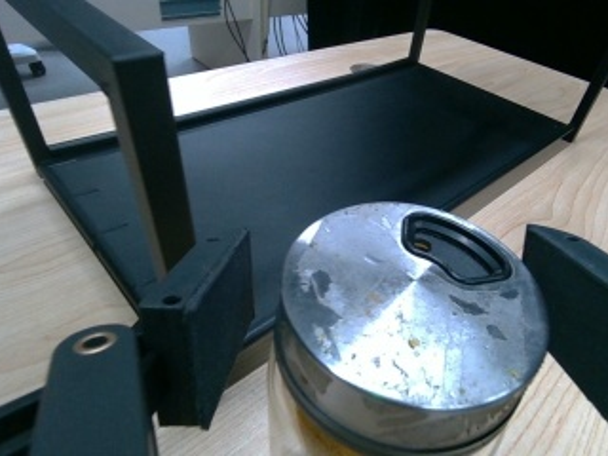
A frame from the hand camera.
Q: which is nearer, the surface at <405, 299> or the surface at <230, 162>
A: Of the two, the surface at <405, 299> and the surface at <230, 162>, the one nearest the camera is the surface at <405, 299>.
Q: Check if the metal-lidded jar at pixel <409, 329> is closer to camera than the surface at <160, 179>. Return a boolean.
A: True
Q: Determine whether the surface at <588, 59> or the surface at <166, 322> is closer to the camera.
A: Looking at the surface at <588, 59> and the surface at <166, 322>, what sits nearer the lens is the surface at <166, 322>.
